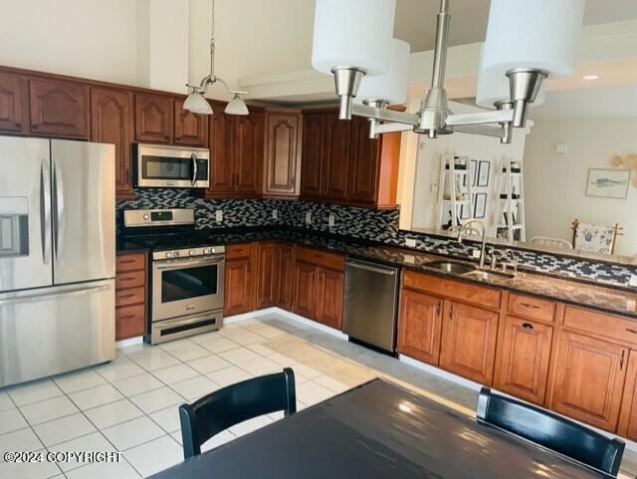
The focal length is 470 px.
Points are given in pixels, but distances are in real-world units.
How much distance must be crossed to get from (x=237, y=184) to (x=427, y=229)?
2083 mm

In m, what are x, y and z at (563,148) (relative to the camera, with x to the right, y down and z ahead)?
(4.22, -1.56, 8.04)

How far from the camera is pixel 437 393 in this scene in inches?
144

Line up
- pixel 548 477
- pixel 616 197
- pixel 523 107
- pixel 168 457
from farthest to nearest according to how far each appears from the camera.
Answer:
pixel 616 197, pixel 168 457, pixel 548 477, pixel 523 107

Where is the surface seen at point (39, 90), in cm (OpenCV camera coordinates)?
(-215, -115, 360)

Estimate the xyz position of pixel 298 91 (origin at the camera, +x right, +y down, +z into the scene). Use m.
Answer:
(-0.21, -1.50, 4.74)

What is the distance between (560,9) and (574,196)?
7.99 metres

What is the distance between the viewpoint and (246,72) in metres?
5.41

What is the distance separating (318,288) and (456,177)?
85.2 inches

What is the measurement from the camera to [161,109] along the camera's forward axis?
4.36 m

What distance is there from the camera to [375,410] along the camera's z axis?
1691 millimetres

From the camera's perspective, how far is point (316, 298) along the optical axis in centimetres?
493

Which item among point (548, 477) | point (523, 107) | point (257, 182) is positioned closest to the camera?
point (523, 107)

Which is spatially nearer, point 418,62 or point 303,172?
point 418,62

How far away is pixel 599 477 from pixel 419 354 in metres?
2.69

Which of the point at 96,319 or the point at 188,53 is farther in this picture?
the point at 188,53

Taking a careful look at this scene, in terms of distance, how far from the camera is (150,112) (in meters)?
4.29

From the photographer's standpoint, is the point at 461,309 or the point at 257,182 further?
the point at 257,182

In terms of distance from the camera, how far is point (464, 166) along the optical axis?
18.6 feet

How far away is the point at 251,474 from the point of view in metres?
1.28

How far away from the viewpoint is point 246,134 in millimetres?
5090

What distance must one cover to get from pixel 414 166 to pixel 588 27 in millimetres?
2133

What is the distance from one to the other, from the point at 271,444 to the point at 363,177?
11.6 ft
